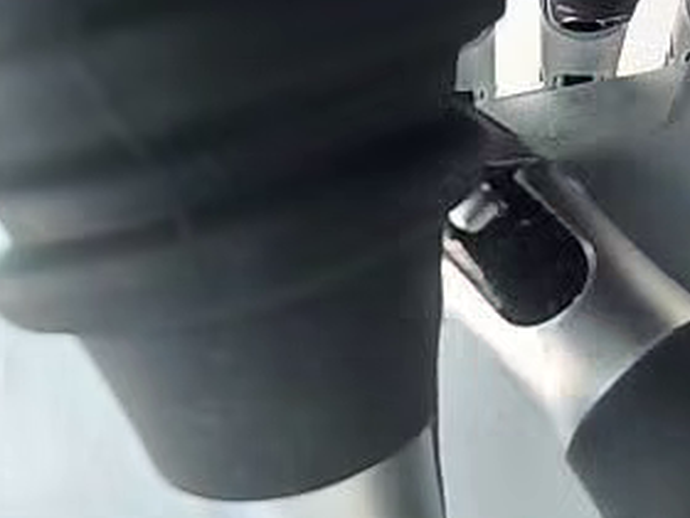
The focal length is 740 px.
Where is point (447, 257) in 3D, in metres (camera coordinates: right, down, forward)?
(0.015, 0.000, 0.109)

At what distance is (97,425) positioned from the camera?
0.474 ft

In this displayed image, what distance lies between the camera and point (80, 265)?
56 millimetres

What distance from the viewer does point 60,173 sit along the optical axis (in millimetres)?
53

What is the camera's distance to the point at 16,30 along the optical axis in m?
0.049

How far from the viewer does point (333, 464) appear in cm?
6.5

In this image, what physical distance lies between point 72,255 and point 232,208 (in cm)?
1.2

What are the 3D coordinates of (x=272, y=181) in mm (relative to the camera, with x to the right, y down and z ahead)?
(-5, -5, 54)

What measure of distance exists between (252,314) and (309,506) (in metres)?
0.021

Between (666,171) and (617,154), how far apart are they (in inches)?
0.41

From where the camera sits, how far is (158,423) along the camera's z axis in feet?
0.217

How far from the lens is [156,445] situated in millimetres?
68

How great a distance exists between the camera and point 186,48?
50mm

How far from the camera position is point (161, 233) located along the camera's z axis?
0.054 metres

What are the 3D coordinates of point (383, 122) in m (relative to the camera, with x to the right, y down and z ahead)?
(0.003, -0.010, 0.058)

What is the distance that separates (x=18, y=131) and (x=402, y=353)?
1.28 inches

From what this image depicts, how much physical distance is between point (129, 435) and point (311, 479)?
0.286 feet
